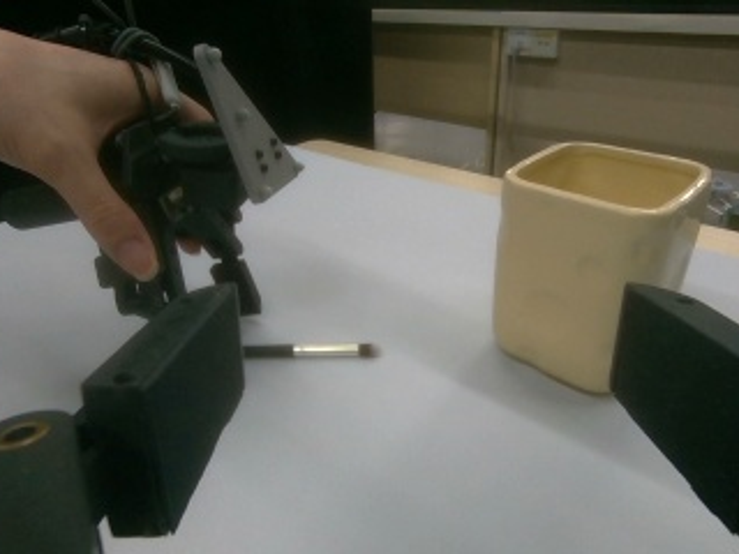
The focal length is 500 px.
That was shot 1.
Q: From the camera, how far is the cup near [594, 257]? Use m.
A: 0.229 metres
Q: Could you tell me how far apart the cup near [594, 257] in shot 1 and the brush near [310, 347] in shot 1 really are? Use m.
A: 0.176 metres
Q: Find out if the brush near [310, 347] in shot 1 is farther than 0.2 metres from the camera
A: Yes
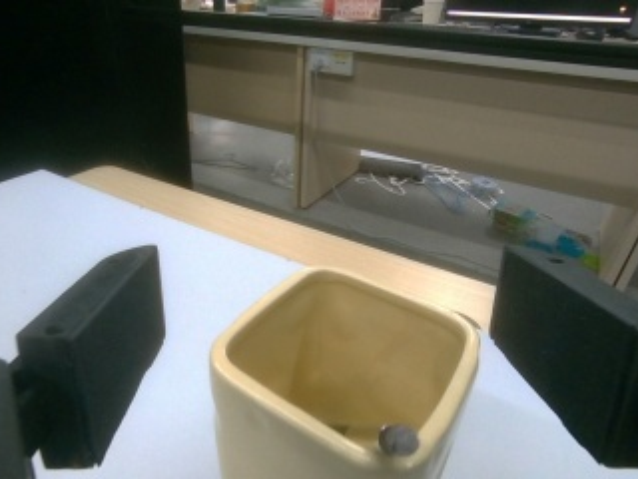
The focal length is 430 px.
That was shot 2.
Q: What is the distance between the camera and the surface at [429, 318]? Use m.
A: 0.183 metres
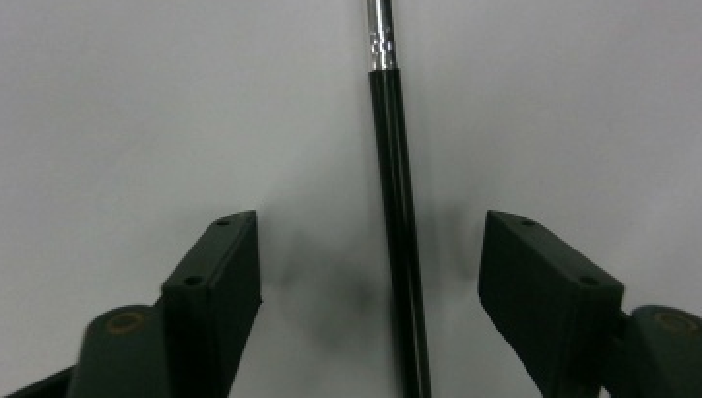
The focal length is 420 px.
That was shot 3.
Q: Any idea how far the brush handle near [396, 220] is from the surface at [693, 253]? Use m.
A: 0.081 metres
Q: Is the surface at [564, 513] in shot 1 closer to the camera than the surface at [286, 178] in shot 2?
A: Yes
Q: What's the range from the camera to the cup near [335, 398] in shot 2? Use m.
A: 0.225 metres
